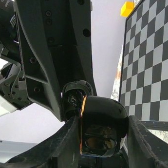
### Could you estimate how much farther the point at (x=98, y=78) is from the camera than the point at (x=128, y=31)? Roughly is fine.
183 millimetres

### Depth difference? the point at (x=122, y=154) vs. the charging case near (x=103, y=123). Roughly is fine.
396 millimetres

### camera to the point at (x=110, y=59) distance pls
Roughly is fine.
753 millimetres

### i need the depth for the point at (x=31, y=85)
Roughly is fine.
216 millimetres

